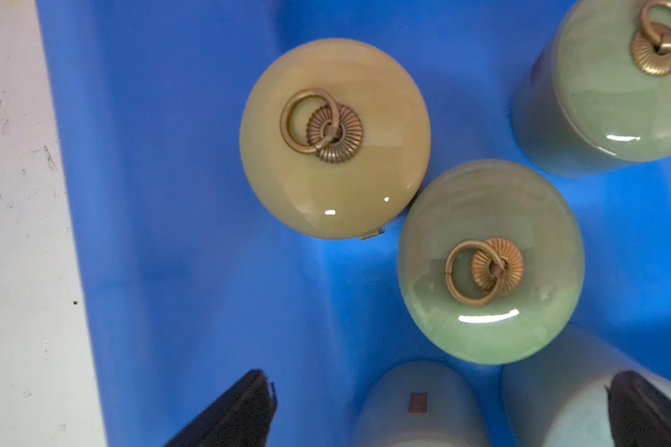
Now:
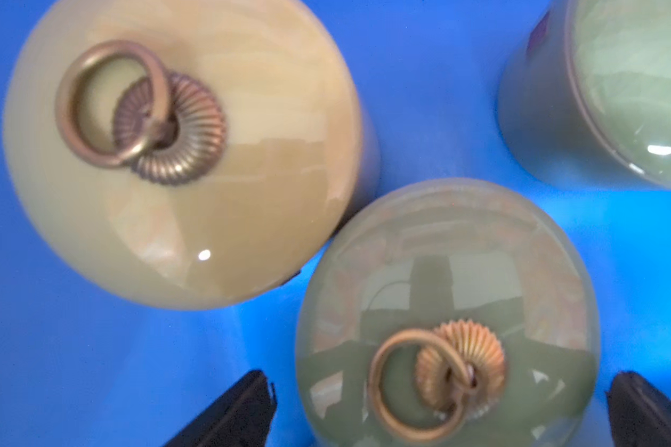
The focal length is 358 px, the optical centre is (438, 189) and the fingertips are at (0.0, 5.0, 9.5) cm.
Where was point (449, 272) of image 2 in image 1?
[489, 211]
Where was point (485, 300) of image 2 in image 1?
[510, 228]
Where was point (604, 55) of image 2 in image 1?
[574, 80]
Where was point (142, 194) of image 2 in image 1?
[321, 168]
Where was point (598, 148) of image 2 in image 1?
[578, 139]
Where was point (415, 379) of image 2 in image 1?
[471, 271]
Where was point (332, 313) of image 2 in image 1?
[421, 235]
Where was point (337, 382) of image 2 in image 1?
[427, 270]
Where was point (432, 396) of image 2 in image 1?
[480, 280]
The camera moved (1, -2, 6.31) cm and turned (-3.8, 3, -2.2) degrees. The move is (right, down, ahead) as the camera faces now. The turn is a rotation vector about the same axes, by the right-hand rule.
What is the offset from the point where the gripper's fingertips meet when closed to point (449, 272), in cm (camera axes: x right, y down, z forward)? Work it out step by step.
Same point in image 1: (489, 211)
Lens distortion: small
Without the rotation = (489, 211) rotated by (3.8, -3, 2.2) degrees = (469, 189)
Parallax in y = 189 − 272 = -83 px
Pixels from centre = 189 − 189 = 0 px
Depth = (focal length × move down − pixels from centre × move ahead) / parallax = (358 × (-2) − 0 × 6.31) / (-83) = (-716 − 0) / (-83) = -716 / (-83) = 8.6 cm
Right of the camera = (x − centre x) × depth / focal length = (449 − 438) × 8.6 / 358 = 0.3 cm
Down from the camera = (y − centre y) × depth / focal length = (272 − 189) × 8.6 / 358 = 2.0 cm
From the fingertips = (right, down, depth) − fingertips = (0.3, 2.0, 8.6) − (0.0, 5.0, 9.5) = (0.3, -3.0, -0.9) cm
Is that point where the fingertips would close? no
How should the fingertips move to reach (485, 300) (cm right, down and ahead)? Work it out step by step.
Same point in image 1: (510, 228)
Lens distortion: small
Without the rotation = (510, 228) rotated by (3.8, -3, 2.2) degrees = (489, 206)
Parallax in y = 206 − 300 = -94 px
Pixels from centre = 206 − 189 = 17 px
Depth = (focal length × move down − pixels from centre × move ahead) / parallax = (358 × (-2) − 17 × 6.31) / (-94) = (-716 − 107.27) / (-94) = -823.27 / (-94) = 8.8 cm
Right of the camera = (x − centre x) × depth / focal length = (485 − 438) × 8.8 / 358 = 1.2 cm
Down from the camera = (y − centre y) × depth / focal length = (300 − 189) × 8.8 / 358 = 2.7 cm
From the fingertips = (right, down, depth) − fingertips = (1.2, 2.7, 8.8) − (0.0, 5.0, 9.5) = (1.2, -2.3, -0.7) cm
Is that point where the fingertips would close? no
